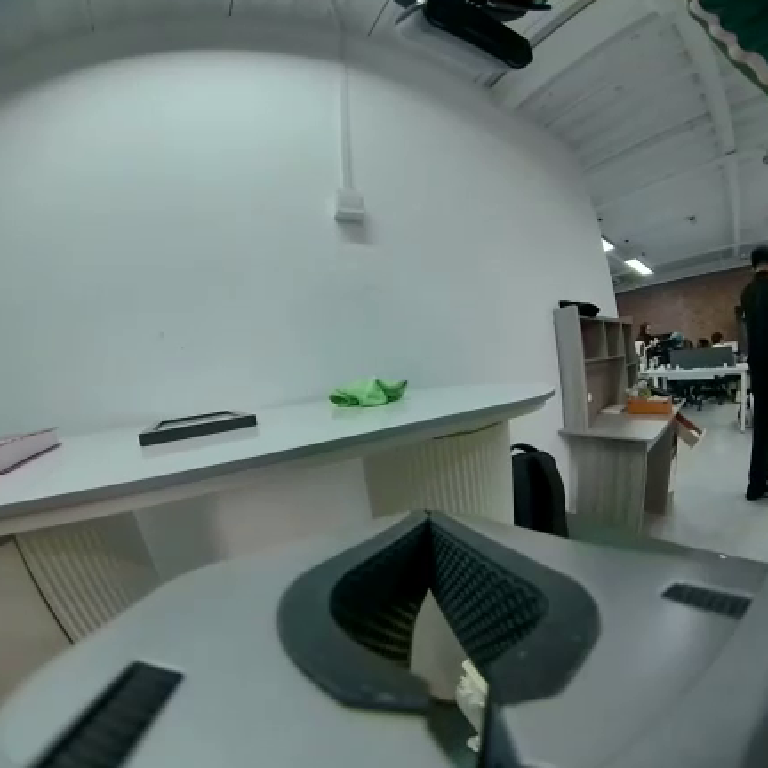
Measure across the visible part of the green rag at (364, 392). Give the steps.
Actual span ≈ 12.9 cm
Edge pixels: (333, 392), (404, 392)
Apparent span = 404 - 333 = 71 px
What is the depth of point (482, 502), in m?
0.403
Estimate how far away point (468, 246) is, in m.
0.951
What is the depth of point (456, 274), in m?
0.916
